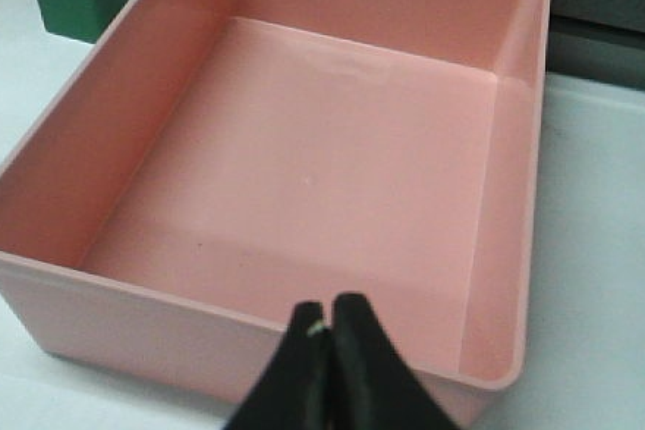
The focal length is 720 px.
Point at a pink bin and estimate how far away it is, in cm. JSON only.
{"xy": [304, 121], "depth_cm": 48.9}
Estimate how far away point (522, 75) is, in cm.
45.1
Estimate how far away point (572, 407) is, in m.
0.368
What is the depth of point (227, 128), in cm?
47.8
